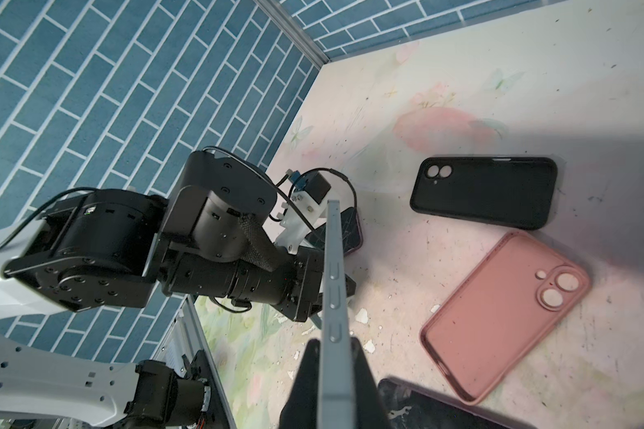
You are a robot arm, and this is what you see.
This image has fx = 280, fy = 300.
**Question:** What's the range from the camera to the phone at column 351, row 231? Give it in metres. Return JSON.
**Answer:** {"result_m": 0.429}

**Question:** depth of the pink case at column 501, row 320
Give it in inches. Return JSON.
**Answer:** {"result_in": 10.3}

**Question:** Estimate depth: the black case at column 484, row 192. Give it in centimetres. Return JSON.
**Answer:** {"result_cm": 32.0}

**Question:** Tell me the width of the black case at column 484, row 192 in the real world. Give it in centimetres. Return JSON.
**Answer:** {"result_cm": 7.7}

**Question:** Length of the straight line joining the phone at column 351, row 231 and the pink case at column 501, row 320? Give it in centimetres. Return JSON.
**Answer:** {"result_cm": 21.8}

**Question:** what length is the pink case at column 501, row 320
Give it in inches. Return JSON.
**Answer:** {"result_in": 6.0}

